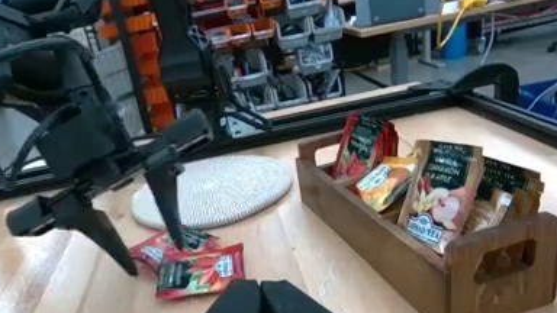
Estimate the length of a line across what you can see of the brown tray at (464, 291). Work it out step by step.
Real size: about 24.1 cm
Opposite edges: (302, 200), (555, 296)
Size in the image = sqrt((555 - 302)^2 + (296 - 200)^2) = 271 px
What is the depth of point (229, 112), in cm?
73.9
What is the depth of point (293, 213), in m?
0.492
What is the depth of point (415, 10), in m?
1.965
